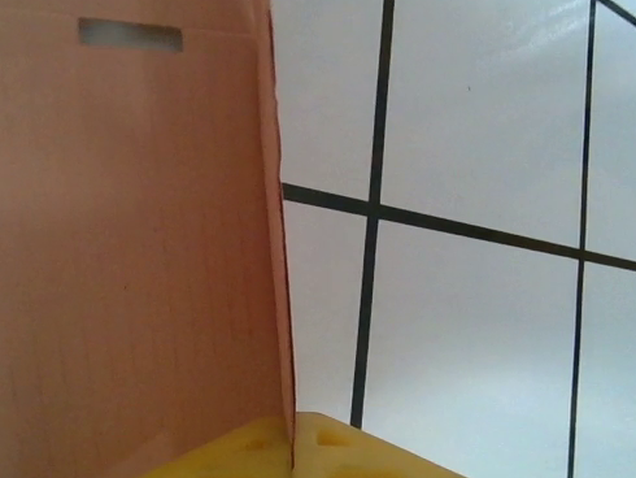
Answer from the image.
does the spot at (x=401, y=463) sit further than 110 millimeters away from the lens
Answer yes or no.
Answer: no
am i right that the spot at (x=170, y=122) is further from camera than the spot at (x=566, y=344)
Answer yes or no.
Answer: no
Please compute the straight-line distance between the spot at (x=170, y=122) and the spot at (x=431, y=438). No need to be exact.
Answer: 110 millimeters
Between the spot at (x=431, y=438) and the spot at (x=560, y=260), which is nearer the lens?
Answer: the spot at (x=431, y=438)
